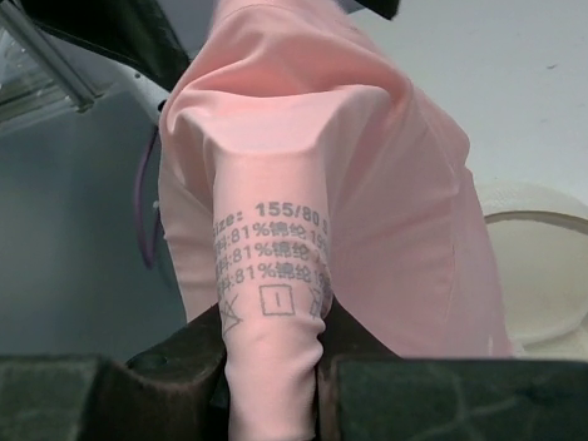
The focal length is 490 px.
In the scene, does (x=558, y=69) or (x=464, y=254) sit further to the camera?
(x=558, y=69)

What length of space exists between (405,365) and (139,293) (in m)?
0.551

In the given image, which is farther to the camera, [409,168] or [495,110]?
[495,110]

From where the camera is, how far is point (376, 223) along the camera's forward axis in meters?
0.147

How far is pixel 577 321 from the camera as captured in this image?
395mm

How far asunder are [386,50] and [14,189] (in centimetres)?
56.3

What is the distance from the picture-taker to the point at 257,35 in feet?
0.404

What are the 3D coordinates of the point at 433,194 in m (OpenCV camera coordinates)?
(0.046, -0.008, 0.161)

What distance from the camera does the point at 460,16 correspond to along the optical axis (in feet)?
2.040

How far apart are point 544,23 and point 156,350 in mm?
640

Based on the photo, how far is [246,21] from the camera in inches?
4.88

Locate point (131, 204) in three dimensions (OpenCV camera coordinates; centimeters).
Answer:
(-20.7, -2.0, 62.8)

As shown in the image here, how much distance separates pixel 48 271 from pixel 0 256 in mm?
95

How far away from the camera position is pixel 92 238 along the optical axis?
0.617 m

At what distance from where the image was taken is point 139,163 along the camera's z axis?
663 millimetres

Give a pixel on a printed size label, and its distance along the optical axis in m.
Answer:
(270,267), 0.084 m

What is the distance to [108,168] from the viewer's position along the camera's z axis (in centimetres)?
67.6

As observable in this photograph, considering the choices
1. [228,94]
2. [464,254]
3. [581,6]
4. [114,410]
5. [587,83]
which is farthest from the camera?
[581,6]
